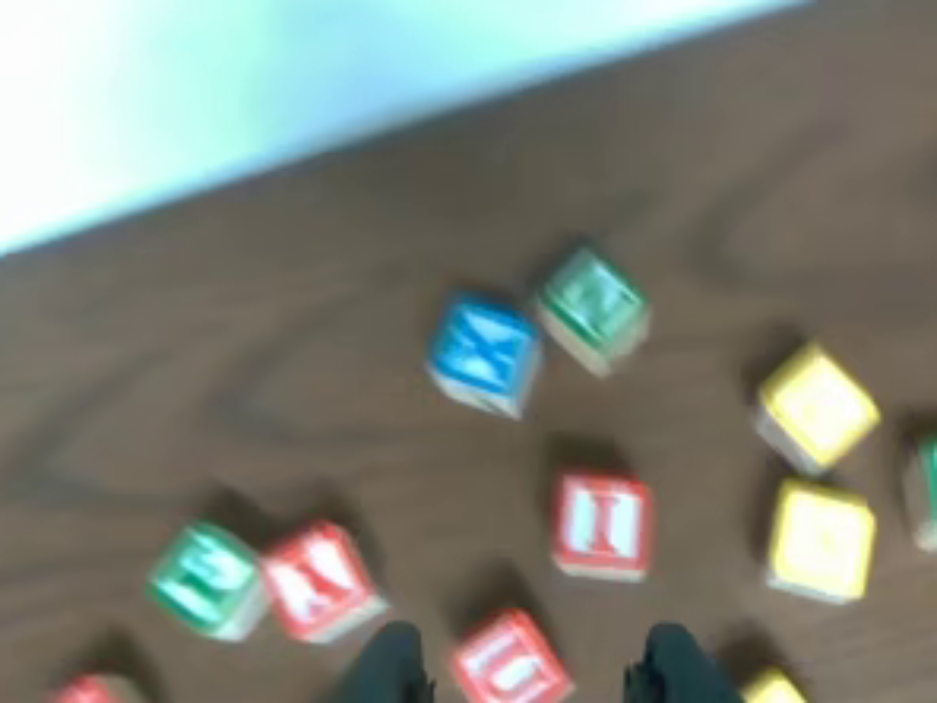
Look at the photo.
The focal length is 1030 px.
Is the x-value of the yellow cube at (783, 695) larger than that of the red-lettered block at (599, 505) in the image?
Yes
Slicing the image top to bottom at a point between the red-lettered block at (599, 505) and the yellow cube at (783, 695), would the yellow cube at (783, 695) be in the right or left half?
Right
